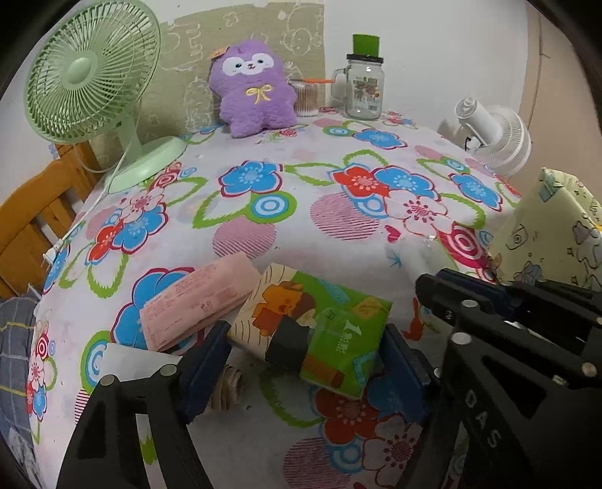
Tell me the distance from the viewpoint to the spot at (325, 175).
240 mm.
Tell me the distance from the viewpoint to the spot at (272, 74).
296 mm.
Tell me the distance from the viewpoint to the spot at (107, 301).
146 mm.
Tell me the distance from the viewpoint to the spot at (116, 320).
135 mm.
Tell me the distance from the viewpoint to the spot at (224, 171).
261 mm.
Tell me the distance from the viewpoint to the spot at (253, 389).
111 mm.
